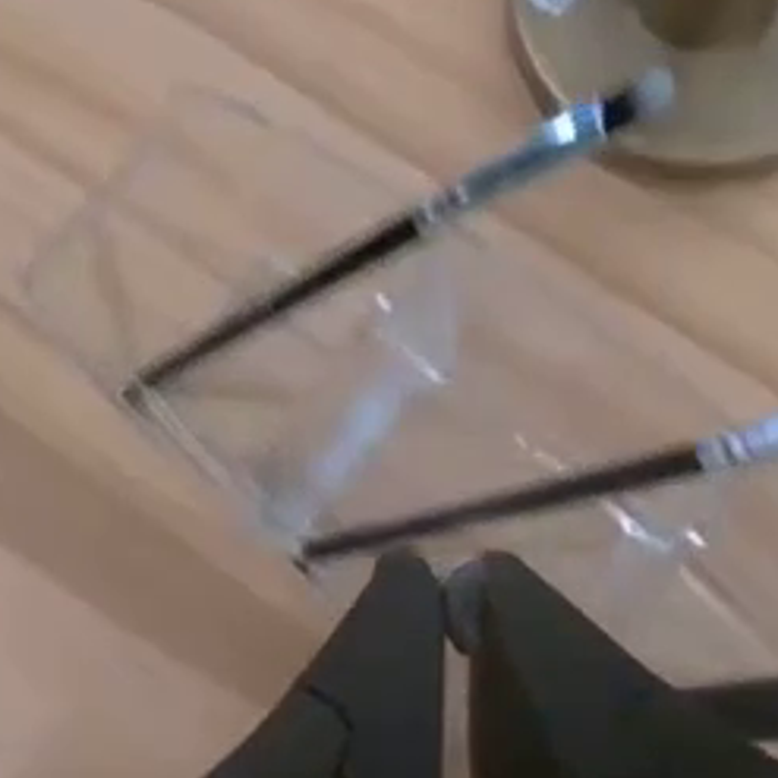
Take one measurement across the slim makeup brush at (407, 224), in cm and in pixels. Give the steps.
Actual span ≈ 15.4 cm
Edge pixels: (140, 369), (672, 81)
Span in pixels = √((672 - 140)² + (369 - 81)²) = 605 px
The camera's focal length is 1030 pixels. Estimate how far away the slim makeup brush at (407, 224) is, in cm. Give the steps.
Distance = focal length · actual span / span in pixels = 1030 · 15.4 / 605 = 26.2 cm
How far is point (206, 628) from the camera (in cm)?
25.5
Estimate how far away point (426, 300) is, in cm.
26.8
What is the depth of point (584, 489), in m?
0.255
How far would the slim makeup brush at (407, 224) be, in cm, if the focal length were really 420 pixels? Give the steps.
Distance = focal length · actual span / span in pixels = 420 · 15.4 / 605 = 10.7 cm
